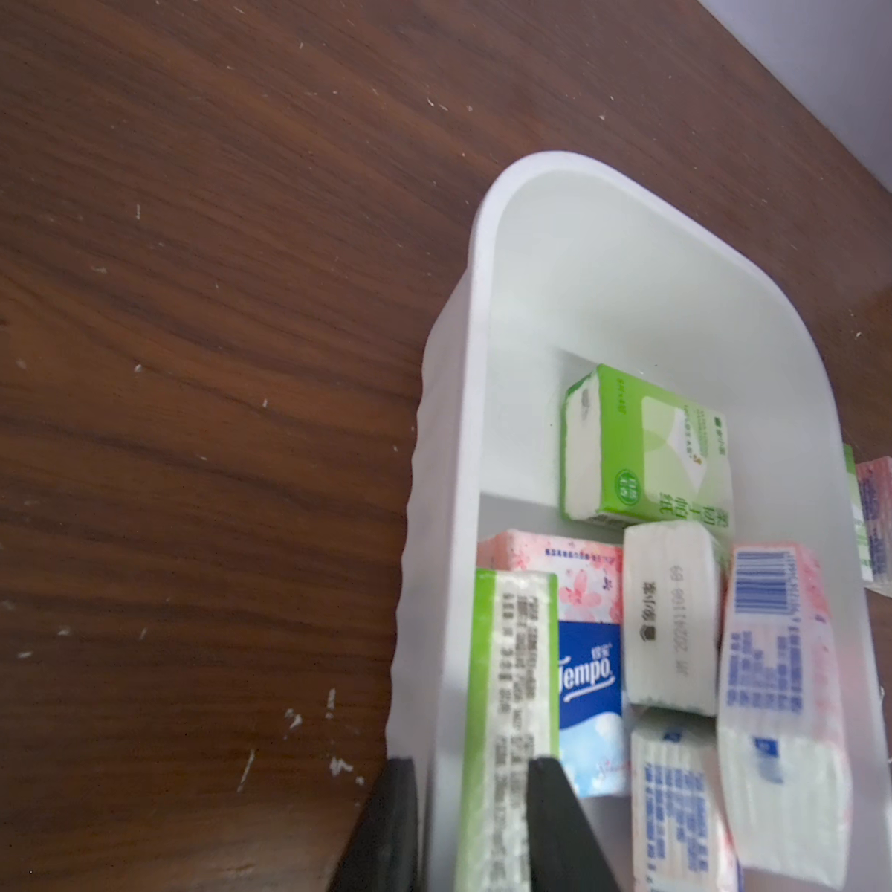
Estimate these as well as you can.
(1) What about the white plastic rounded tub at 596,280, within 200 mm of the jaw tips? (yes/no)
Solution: Yes.
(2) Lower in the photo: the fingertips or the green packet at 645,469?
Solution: The fingertips.
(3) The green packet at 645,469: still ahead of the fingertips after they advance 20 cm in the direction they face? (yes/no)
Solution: No.
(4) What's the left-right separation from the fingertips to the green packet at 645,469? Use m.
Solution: 0.058 m to the right.
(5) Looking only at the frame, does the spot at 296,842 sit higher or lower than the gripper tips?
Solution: Lower.
